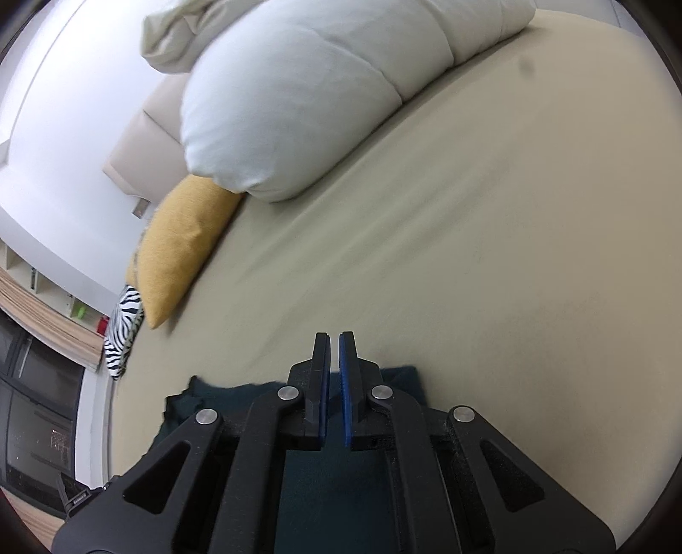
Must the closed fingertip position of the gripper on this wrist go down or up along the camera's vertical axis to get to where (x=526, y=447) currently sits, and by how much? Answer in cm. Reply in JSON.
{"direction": "down", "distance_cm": 4.3}

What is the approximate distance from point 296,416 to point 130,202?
7.142 ft

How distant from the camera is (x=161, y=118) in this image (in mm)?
1042

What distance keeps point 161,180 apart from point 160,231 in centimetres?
131.7

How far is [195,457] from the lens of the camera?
4.6 centimetres

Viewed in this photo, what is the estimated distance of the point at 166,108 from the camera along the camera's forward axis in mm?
999

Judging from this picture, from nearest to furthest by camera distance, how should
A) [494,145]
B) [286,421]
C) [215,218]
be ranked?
[286,421] < [494,145] < [215,218]

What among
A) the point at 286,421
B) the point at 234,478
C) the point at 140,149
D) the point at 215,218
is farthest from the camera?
the point at 140,149

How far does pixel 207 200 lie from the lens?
1.316 feet

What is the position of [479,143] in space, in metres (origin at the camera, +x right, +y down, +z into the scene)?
(0.122, -0.112, 0.180)

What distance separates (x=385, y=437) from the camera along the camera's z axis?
64mm

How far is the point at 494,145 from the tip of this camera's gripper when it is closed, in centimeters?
19.7

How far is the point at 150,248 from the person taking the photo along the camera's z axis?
14.68 inches

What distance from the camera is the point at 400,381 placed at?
133mm

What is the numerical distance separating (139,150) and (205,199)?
137.3cm

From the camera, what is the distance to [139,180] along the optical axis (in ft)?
4.216

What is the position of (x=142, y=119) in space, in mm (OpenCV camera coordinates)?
(-1134, -909, 1019)

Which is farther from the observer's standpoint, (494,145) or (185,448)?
(494,145)

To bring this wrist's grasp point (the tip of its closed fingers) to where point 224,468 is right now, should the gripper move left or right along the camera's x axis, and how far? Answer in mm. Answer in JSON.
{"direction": "left", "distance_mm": 32}

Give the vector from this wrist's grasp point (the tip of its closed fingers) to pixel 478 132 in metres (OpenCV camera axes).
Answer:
(0.127, -0.164, 0.056)

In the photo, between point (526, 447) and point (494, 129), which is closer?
point (526, 447)

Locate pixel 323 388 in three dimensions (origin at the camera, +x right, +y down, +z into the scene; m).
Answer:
(-0.004, 0.038, 0.082)

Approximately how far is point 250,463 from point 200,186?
462mm

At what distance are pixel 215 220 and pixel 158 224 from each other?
114mm

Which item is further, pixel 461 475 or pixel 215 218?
pixel 215 218

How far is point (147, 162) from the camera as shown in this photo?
120.5 centimetres

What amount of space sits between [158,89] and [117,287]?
1.486 meters
